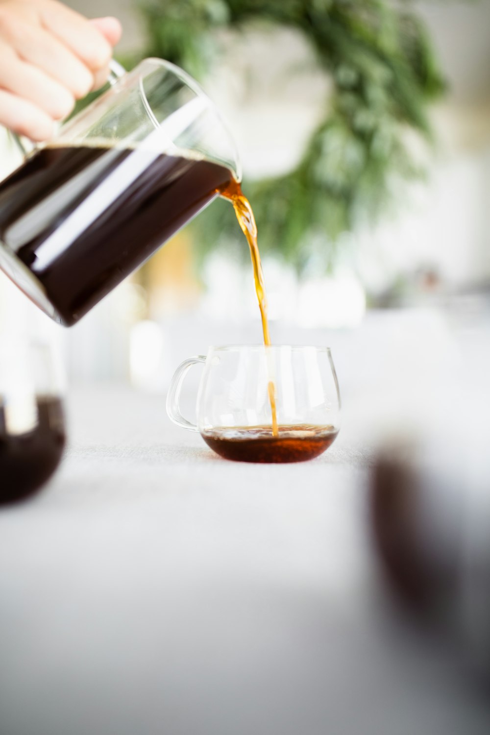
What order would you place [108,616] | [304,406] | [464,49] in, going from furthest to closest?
1. [464,49]
2. [304,406]
3. [108,616]

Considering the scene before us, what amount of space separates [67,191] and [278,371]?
0.19m

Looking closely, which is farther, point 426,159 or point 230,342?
point 426,159

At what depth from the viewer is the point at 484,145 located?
5.90m

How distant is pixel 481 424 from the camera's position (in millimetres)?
475

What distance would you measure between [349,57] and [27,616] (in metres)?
1.85

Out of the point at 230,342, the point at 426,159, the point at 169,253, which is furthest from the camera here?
the point at 169,253

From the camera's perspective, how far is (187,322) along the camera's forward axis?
205cm

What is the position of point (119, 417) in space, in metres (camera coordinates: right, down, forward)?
(-0.13, 0.05, 0.71)

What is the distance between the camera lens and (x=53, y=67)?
470 mm

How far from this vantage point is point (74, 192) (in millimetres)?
443

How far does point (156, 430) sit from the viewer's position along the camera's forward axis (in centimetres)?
59

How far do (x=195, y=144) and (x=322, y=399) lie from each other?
0.20m

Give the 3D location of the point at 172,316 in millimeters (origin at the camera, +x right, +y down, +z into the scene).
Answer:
(-319, -222, 2889)

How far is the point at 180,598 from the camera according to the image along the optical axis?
0.29 m

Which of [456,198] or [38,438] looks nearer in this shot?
[38,438]

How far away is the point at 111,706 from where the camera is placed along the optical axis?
0.96 ft

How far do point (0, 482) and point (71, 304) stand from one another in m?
0.19

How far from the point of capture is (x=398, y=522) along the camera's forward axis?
12.8 inches

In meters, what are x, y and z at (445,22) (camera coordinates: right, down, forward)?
(1.25, -2.16, 4.12)

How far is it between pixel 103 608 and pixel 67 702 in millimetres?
45

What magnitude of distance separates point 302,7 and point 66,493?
1.86m
